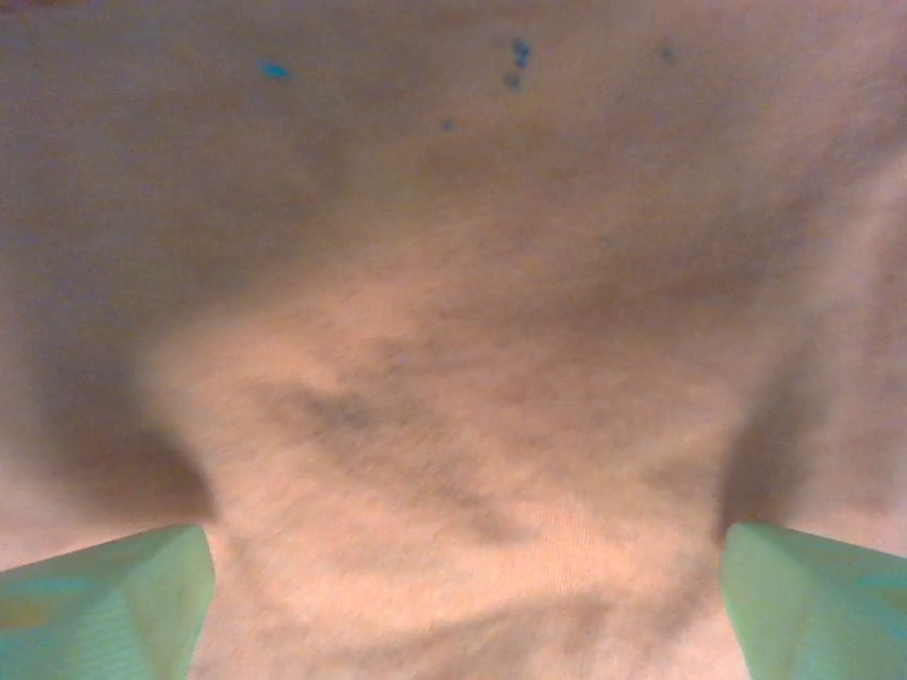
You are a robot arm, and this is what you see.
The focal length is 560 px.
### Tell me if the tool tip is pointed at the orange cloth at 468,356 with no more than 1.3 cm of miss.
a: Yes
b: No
b

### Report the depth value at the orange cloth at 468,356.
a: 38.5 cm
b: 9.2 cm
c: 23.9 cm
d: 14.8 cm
b

